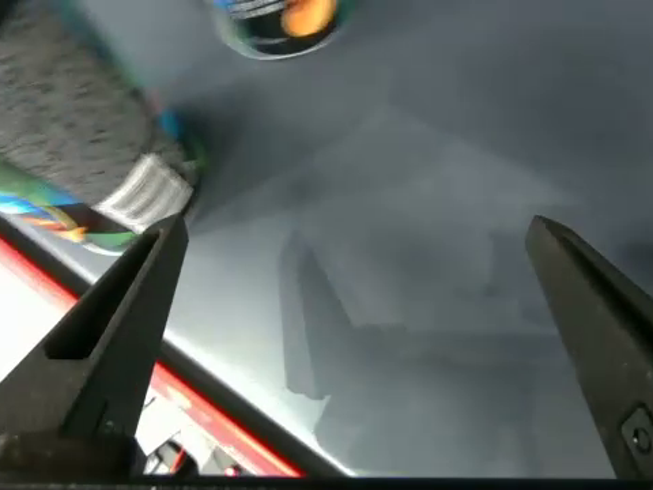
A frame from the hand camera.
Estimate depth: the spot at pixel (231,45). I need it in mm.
208 mm
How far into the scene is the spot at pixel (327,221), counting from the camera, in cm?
17.7 cm
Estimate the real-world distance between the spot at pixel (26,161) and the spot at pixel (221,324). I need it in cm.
8.6 cm
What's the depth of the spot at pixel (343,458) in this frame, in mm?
152 mm
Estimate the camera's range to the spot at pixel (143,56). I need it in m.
0.213 m
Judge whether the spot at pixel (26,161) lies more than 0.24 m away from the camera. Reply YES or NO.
NO
